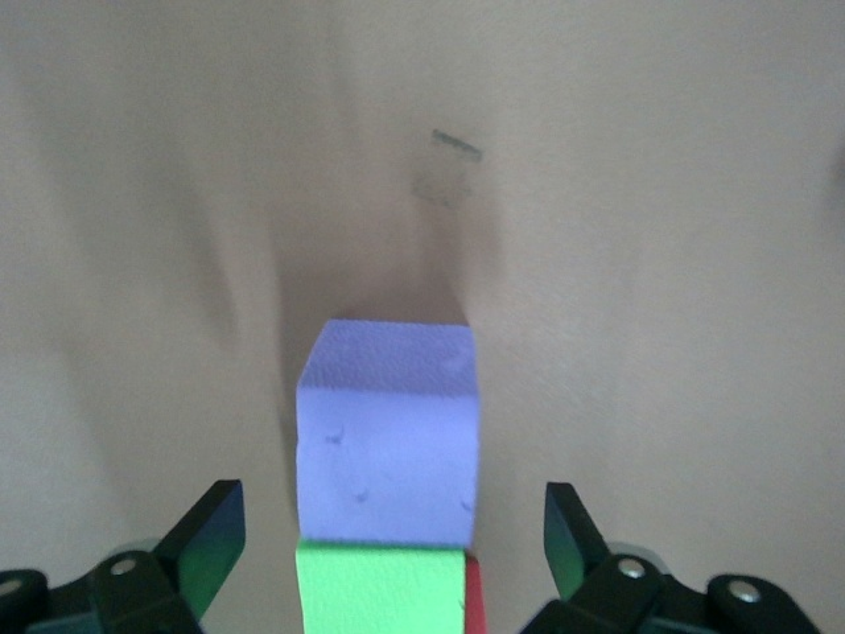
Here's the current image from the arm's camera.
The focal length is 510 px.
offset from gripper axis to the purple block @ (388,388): left: 0.001 m and up: 0.042 m
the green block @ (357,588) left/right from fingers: left: 0.014 m
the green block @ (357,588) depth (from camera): 0.179 m
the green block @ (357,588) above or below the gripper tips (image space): below
